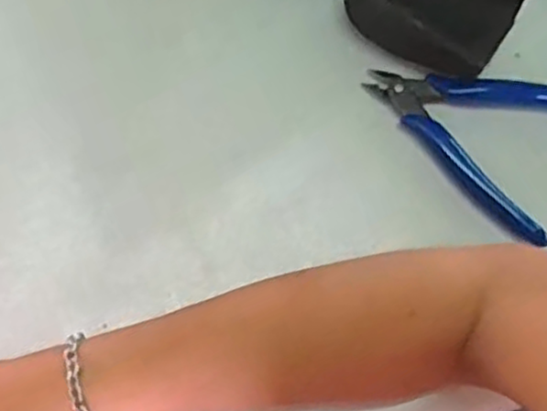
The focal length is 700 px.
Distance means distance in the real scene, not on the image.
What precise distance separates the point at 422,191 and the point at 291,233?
0.073 meters

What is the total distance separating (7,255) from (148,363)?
113 mm

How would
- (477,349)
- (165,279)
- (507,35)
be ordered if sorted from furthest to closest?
(507,35) > (165,279) > (477,349)

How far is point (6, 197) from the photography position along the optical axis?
1.190 feet

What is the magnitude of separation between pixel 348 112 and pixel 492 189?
3.39 inches

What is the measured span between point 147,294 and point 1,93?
0.137m

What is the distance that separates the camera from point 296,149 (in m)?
0.381

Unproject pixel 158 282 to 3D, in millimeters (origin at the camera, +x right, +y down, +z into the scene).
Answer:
(-59, 39, 354)

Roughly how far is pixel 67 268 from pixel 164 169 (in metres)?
0.072

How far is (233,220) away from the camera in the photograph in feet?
1.205

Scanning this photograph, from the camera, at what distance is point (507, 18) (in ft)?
1.266

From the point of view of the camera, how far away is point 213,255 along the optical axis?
0.360 meters

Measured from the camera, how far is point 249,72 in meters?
0.387

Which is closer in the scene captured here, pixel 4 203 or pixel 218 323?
pixel 218 323

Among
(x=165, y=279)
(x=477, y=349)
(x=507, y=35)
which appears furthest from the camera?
(x=507, y=35)

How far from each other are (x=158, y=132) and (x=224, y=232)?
0.211 feet

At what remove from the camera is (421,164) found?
377mm

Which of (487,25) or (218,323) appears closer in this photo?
(218,323)

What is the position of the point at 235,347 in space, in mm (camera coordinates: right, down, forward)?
(-16, 61, 298)

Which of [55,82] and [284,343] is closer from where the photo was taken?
[284,343]

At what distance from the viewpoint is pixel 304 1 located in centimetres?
39.8

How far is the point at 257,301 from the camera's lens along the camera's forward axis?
0.984ft

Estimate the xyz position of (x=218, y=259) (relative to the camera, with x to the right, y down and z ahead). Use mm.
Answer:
(-29, 28, 359)
